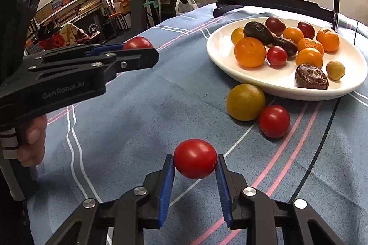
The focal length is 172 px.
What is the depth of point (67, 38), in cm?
186.5
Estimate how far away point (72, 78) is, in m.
0.07
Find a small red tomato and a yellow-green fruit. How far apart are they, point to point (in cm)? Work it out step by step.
Small red tomato: at (275, 120), depth ≈ 13.8 cm
Yellow-green fruit: at (245, 102), depth ≈ 15.3 cm
Gap in the image plane ≈ 2.9 cm
Depth gap = 15.3 - 13.8 = 1.5 cm
Total distance = √(gap in the image plane² + depth gap²) = √(2.9² + 1.5²) = 3.3 cm
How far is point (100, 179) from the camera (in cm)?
15.3
